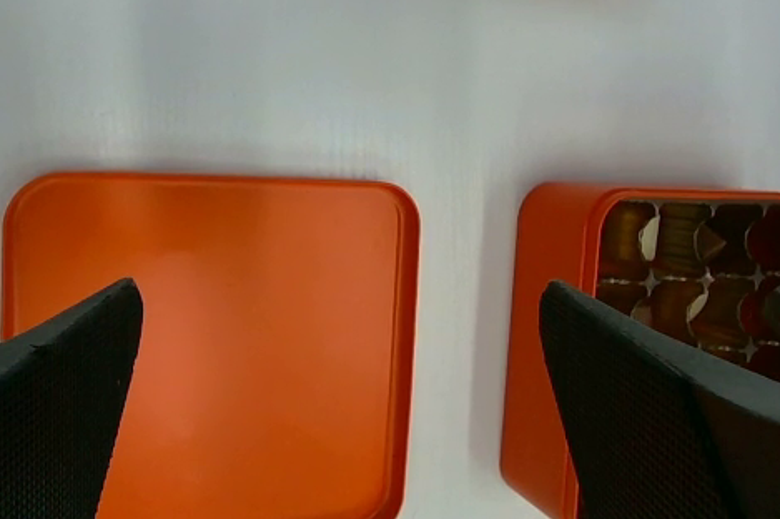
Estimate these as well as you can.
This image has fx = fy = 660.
Operator: If the orange lid were pushed farther away from the gripper in the camera view, which side of the gripper would it end up on, right or left?
Robot: left
Operator: If the gripper was sweeping leftward in the camera view to line up with the orange lid and stopped now, which describes its error, overshot or stopped short?
Robot: stopped short
